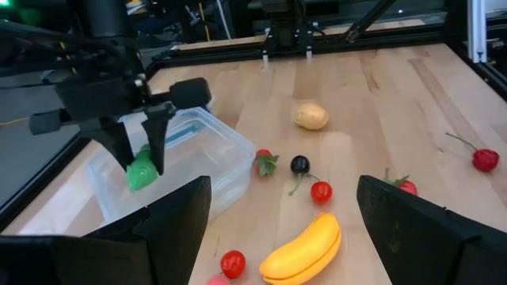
Q: my fingertips and the red cherry tomato at (321, 191), less than 30 centimeters apart? Yes or no?
A: yes
Q: How far into the scene is the banana, counting from the camera? In centimetres, please.
A: 22.8 centimeters
Q: Is the banana sitting left or right of the fingertips?
A: right
Q: Should the arm shift up or down, in the image from its camera, to be aimed at the banana?
A: down
